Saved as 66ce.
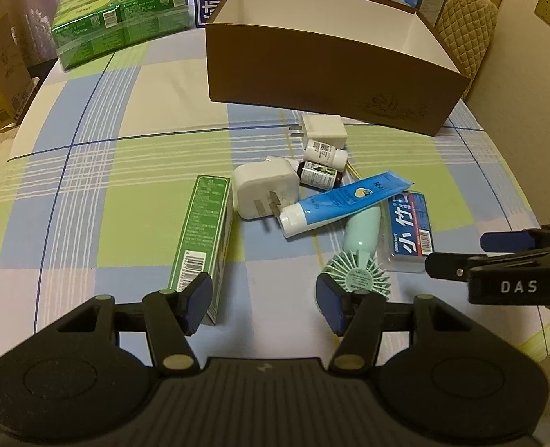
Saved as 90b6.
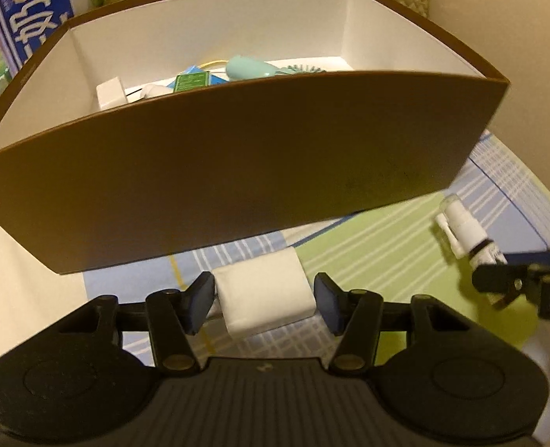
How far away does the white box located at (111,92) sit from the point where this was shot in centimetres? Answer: It's 22.1 centimetres away.
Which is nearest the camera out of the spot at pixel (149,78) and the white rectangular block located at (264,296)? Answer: The white rectangular block located at (264,296) is nearer the lens.
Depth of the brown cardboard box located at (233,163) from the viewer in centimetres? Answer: Its depth is about 13.6 centimetres.
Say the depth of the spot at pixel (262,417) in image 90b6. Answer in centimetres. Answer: The camera is 4.6 centimetres from the spot at pixel (262,417) in image 90b6.
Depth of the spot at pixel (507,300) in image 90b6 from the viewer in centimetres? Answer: About 13.6 centimetres.
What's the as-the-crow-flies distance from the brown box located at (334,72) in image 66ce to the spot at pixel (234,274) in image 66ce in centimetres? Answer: 25.7 centimetres or so.
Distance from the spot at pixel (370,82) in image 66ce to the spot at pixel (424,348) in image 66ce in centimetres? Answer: Looks like 33.7 centimetres.
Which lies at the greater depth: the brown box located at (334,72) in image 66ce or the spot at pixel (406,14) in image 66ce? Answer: The spot at pixel (406,14) in image 66ce.
